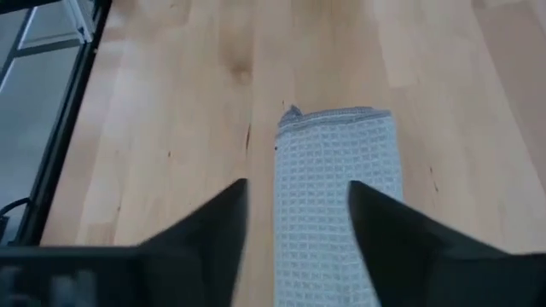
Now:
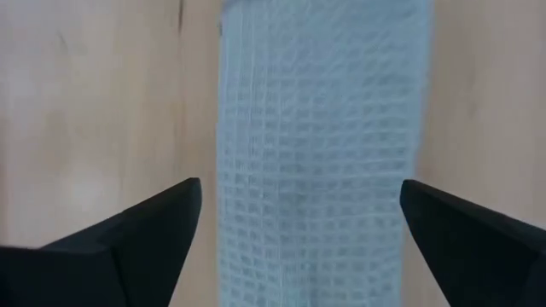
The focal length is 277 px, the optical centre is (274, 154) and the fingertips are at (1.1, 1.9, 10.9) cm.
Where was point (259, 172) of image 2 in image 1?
[306, 230]
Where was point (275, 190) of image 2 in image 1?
[317, 242]
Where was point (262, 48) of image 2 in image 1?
[303, 158]
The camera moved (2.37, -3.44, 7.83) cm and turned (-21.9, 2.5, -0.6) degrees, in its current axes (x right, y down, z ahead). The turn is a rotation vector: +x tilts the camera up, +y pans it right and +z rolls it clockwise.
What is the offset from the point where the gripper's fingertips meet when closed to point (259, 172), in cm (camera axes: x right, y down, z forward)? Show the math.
In image 1: (306, 230)
Lens distortion: small
Without the rotation = (306, 230) rotated by (21.9, -2.5, 0.6) degrees = (293, 122)
Parallax in y = 122 − 172 = -50 px
Pixels from centre = 122 − 154 = -32 px
Depth = (focal length × move down − pixels from centre × move ahead) ÷ parallax = (277 × (-3.44) − (-32) × 7.83) ÷ (-50) = (-952.88 − (-250.56)) ÷ (-50) = -702.32 ÷ (-50) = 14.0 cm
Right of the camera = (x − centre x) × depth ÷ focal length = (259 − 274) × 14.0 ÷ 277 = -0.8 cm
Down from the camera = (y − centre y) × depth ÷ focal length = (172 − 154) × 14.0 ÷ 277 = 0.9 cm
Offset = (right, down, depth) − fingertips = (-0.8, 0.9, 14.0) − (1.1, 1.9, 10.9) = (-1.9, -1.0, 3.1) cm
Between the fingers? no
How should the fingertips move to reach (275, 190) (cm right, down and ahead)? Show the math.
In image 1: (317, 242)
Lens distortion: small
Without the rotation = (317, 242) rotated by (21.9, -2.5, 0.6) degrees = (303, 133)
Parallax in y = 133 − 190 = -57 px
Pixels from centre = 133 − 154 = -21 px
Depth = (focal length × move down − pixels from centre × move ahead) ÷ parallax = (277 × (-3.44) − (-21) × 7.83) ÷ (-57) = (-952.88 − (-164.43)) ÷ (-57) = -788.45 ÷ (-57) = 13.8 cm
Right of the camera = (x − centre x) × depth ÷ focal length = (275 − 274) × 13.8 ÷ 277 = 0.0 cm
Down from the camera = (y − centre y) × depth ÷ focal length = (190 − 154) × 13.8 ÷ 277 = 1.8 cm
Offset = (right, down, depth) − fingertips = (0.0, 1.8, 13.8) − (1.1, 1.9, 10.9) = (-1.1, -0.1, 2.9) cm
Between the fingers? no
